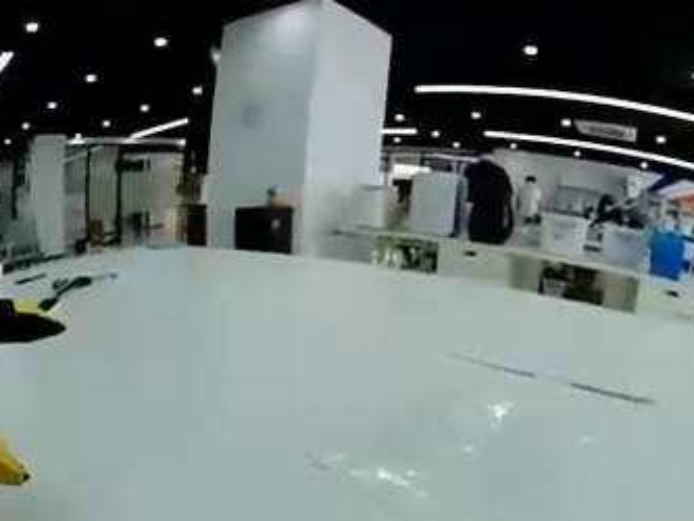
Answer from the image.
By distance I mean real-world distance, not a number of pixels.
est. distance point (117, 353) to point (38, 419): 20.5 centimetres
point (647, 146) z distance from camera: 528.4 centimetres
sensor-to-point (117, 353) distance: 56.5 centimetres
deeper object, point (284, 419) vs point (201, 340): point (201, 340)
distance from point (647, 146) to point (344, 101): 490.4 centimetres
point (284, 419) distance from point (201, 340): 27.6 centimetres
